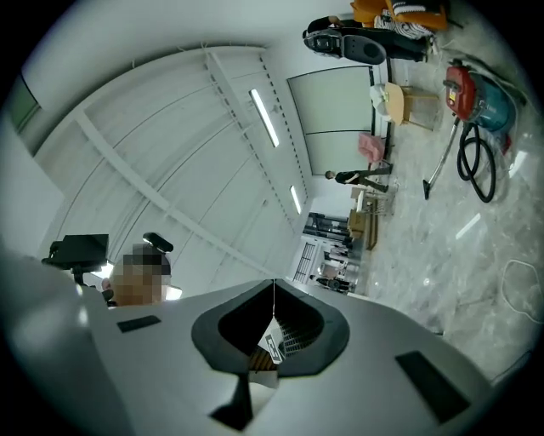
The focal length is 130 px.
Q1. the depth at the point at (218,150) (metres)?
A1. 1.825 metres

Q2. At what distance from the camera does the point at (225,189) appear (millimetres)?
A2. 2082 millimetres

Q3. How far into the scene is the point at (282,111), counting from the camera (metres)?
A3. 3.172 metres

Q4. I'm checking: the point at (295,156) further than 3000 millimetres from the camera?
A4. Yep

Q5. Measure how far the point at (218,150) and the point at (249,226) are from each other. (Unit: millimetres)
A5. 1601 millimetres

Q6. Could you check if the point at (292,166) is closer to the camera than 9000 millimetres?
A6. Yep

